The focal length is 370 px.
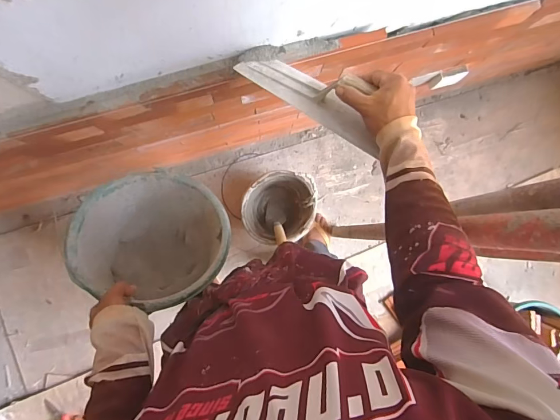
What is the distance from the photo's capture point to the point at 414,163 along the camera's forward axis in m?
0.492

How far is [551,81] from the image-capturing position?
4.600 feet

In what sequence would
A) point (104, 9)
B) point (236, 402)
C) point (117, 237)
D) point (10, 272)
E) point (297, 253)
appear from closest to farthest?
point (236, 402), point (104, 9), point (297, 253), point (117, 237), point (10, 272)

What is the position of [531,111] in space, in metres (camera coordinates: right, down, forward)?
(0.967, -0.378, 1.424)

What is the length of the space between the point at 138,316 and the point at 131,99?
0.377 meters

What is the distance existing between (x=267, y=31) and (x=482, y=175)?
1.189m

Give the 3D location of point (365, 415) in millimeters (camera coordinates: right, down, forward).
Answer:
(52, 126, 226)

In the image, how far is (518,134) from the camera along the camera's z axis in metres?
1.432

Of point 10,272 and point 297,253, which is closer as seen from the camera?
point 297,253

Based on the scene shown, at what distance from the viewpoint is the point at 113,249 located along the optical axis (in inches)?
29.02

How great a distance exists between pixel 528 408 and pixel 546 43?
1.347 metres

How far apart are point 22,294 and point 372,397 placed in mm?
1560

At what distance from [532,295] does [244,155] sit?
1.281 m

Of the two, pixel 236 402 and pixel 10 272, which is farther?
pixel 10 272

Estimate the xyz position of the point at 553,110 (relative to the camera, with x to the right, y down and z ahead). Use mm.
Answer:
(1060, -387, 1431)

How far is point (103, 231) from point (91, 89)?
25.8 cm

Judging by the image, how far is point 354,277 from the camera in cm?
57.5

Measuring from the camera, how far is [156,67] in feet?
2.015

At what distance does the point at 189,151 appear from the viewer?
3.973ft

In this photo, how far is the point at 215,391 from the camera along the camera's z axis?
11.25 inches

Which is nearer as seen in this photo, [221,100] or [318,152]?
[221,100]

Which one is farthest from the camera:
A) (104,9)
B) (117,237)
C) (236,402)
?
(117,237)

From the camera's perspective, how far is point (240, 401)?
10.21 inches
